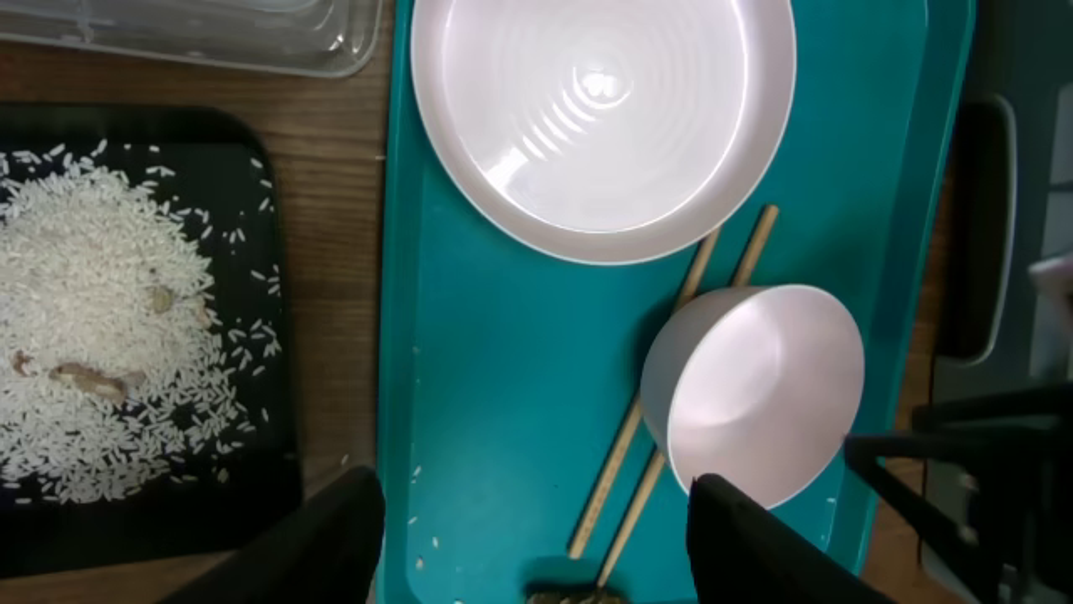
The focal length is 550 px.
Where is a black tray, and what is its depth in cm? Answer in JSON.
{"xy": [198, 517], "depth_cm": 26.1}
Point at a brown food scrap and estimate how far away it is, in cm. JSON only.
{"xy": [72, 374], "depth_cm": 24.2}
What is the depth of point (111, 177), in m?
0.233
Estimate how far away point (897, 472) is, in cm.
35.9
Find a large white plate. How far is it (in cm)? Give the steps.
Location: (606, 103)
Opposite edges: (428, 131), (782, 131)
Span in pixels = 782 - 428 = 354 px
Real span ≈ 17.4 cm
Depth = focal length · real span / span in pixels = 550 · 17.4 / 354 = 27.0 cm
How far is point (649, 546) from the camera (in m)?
0.324
